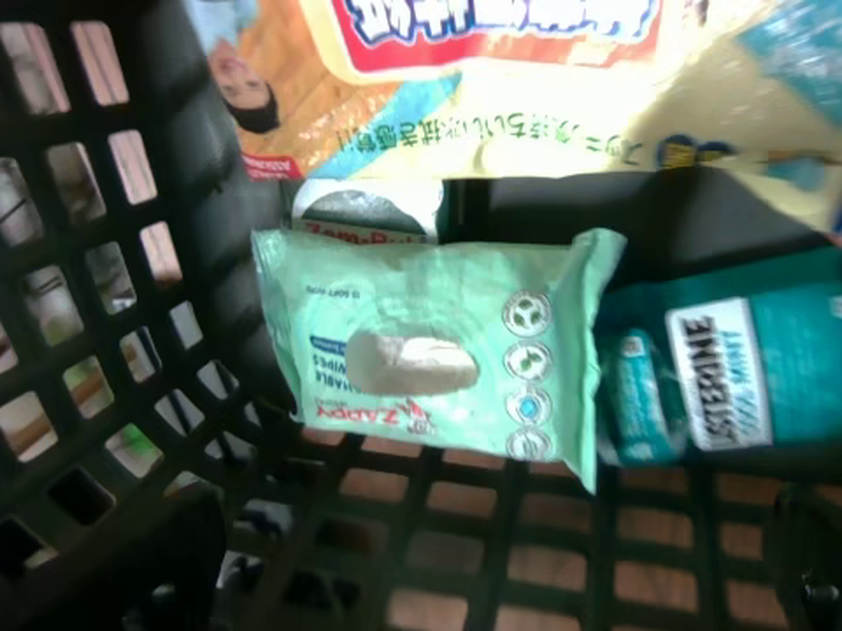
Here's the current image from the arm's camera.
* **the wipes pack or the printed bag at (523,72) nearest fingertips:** the wipes pack
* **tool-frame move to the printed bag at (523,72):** 9 mm right; 64 mm up; 92 mm forward
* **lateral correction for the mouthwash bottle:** 89 mm right
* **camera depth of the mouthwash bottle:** 181 mm
